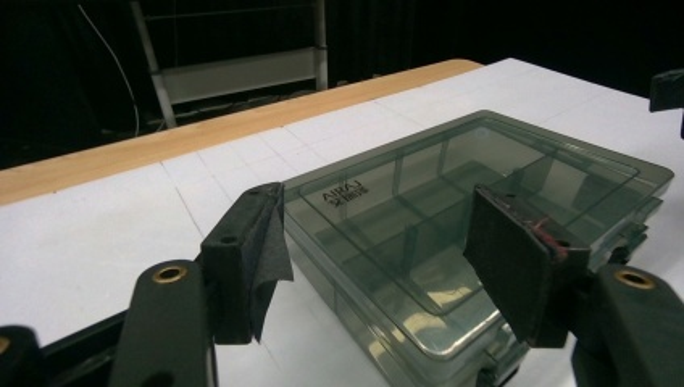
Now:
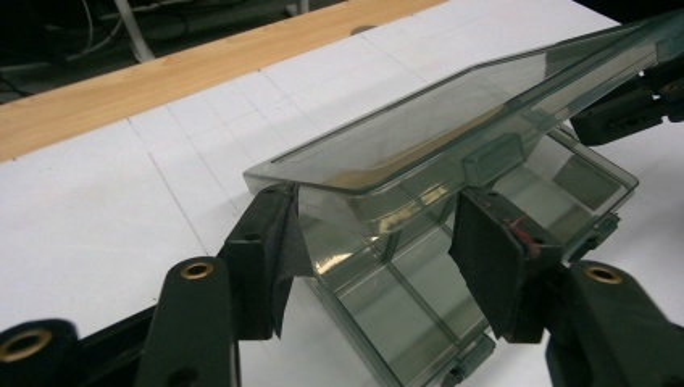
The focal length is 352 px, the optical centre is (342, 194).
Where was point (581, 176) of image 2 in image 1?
[599, 195]
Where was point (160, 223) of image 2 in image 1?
[178, 243]
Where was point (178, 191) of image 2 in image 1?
[198, 216]
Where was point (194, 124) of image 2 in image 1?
[219, 166]
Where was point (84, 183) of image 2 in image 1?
[112, 210]
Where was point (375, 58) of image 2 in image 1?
[387, 117]
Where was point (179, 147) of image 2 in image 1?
[204, 183]
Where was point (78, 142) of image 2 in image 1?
[113, 179]
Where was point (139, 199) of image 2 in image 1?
[161, 223]
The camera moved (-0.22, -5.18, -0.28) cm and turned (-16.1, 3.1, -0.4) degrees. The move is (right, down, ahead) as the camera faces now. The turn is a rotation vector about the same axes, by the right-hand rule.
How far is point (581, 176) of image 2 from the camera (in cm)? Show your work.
Same point in image 1: (599, 195)
Lens distortion: small
Without the rotation = (599, 195) rotated by (16.1, -3.1, 0.4) degrees = (580, 97)
Shift in y = 97 - 176 = -79 px
Pixels from centre = 97 - 194 = -97 px
Depth = (focal length * move down - pixels from centre * move ahead) / shift = (352 * (-5.18) - (-97) * (-0.28)) / (-79) = (-1823.36 - 27.16) / (-79) = -1850.52 / (-79) = 23.4 cm
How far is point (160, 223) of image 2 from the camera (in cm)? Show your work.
Same point in image 1: (178, 243)
Lens distortion: small
Without the rotation = (178, 243) rotated by (16.1, -3.1, 0.4) degrees = (154, 142)
Shift in y = 142 - 223 = -81 px
Pixels from centre = 142 - 194 = -52 px
Depth = (focal length * move down - pixels from centre * move ahead) / shift = (352 * (-5.18) - (-52) * (-0.28)) / (-81) = (-1823.36 - 14.56) / (-81) = -1837.92 / (-81) = 22.7 cm
